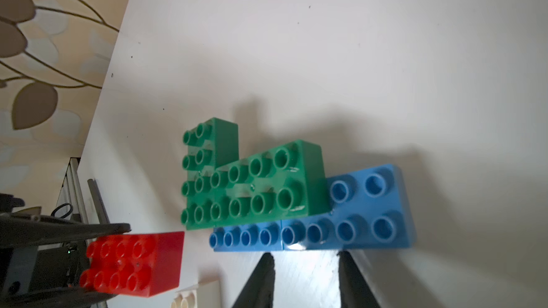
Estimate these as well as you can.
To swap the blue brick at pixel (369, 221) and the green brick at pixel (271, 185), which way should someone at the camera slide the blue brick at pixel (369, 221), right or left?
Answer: Left.
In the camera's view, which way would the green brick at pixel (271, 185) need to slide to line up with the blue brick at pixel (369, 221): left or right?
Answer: Right.
